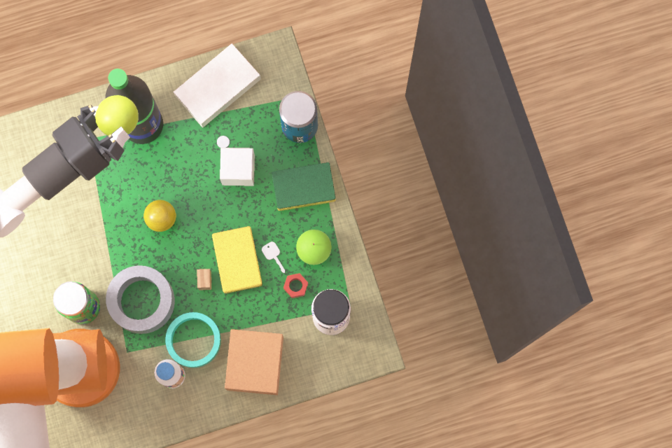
Straight-line distance, the ball located at x=159, y=215 to the bottle located at x=143, y=102? Roughly is fine. 0.2 m
What is the distance between the camera and the bottle located at x=143, y=102? Roughly is fine. 2.4 m
What's the straight distance from the coin located at x=222, y=141 over to the spot at x=365, y=362? Roughly is fine. 0.5 m
Tell me if the ball located at x=159, y=215 is nearer to the camera than 0.99 m. no
Tell me the distance from the viewpoint to the coin located at x=222, y=141. Roughly is fine. 2.6 m
What's the distance between the spot at x=142, y=94 and the spot at x=306, y=127? Roughly is fine. 0.3 m
